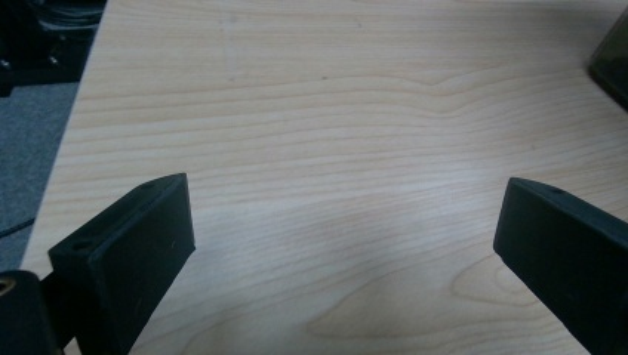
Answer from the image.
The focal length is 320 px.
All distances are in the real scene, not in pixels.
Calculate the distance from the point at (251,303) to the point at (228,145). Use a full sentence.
The distance from the point at (251,303) to the point at (228,145) is 7.7 cm.
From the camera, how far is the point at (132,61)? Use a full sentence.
The depth of the point at (132,61) is 19.0 cm.
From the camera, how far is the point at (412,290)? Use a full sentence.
The point at (412,290) is at a depth of 12.4 cm.
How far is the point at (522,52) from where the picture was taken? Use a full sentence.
In this image, the depth of the point at (522,52) is roughly 22.8 cm.
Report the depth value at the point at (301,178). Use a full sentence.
The point at (301,178) sits 15.0 cm from the camera.
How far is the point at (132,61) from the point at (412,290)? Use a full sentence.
The distance from the point at (132,61) to the point at (412,290) is 19.6 cm.
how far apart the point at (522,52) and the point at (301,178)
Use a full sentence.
The point at (522,52) and the point at (301,178) are 19.6 cm apart.
